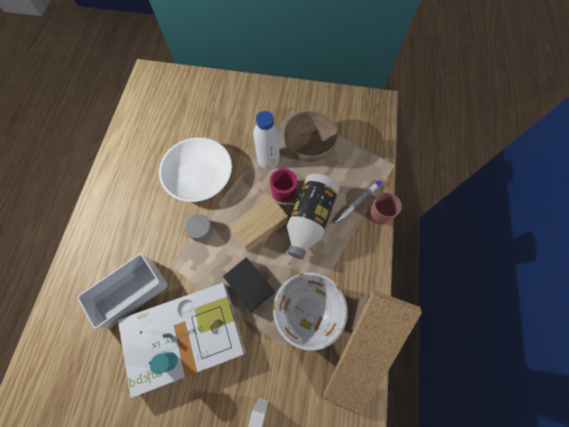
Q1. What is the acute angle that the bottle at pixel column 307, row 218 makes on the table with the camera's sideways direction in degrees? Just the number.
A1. 69

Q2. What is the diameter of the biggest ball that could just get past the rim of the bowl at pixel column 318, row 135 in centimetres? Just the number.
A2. 10.2

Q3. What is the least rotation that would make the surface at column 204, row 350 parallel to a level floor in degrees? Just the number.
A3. 0

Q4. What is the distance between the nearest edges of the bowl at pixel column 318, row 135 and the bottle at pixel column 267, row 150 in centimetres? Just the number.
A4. 1.3

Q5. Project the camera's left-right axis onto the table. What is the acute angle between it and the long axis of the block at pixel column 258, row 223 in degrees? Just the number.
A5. 38

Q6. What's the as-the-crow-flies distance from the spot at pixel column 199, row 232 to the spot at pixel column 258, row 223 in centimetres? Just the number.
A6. 10.7

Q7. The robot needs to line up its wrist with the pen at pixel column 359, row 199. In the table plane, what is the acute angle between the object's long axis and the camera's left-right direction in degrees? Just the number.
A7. 42

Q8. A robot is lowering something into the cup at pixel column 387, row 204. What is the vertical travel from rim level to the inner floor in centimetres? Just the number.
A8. 4.2

